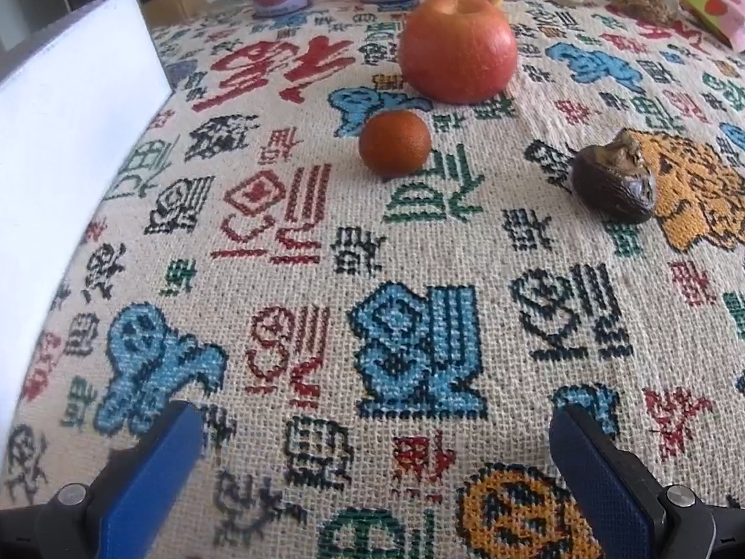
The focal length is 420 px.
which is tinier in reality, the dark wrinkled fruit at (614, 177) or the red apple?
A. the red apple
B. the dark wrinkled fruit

B. the dark wrinkled fruit

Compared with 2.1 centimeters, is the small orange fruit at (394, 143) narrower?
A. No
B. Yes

A. No

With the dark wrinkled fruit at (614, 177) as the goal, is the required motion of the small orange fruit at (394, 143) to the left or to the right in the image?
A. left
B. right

B. right

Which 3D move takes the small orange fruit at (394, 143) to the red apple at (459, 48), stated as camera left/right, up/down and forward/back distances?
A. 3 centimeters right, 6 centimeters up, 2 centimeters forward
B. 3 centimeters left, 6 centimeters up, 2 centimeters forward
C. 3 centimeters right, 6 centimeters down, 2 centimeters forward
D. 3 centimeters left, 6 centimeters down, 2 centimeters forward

A. 3 centimeters right, 6 centimeters up, 2 centimeters forward

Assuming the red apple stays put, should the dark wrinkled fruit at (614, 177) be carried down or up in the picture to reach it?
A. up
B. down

A. up

